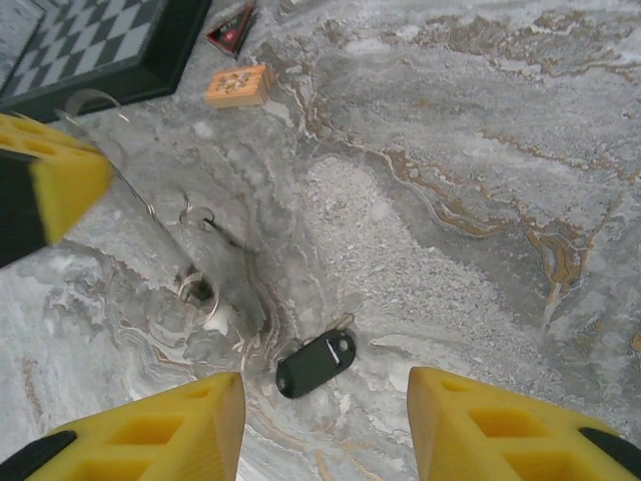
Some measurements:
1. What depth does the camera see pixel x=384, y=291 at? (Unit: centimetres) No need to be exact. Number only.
21
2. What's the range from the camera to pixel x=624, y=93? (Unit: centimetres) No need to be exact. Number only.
18
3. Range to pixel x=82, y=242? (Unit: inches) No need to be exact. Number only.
15
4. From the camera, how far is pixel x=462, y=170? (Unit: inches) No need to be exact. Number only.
8
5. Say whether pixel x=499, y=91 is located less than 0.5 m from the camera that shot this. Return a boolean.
true
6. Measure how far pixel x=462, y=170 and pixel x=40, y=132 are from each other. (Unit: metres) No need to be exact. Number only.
0.20
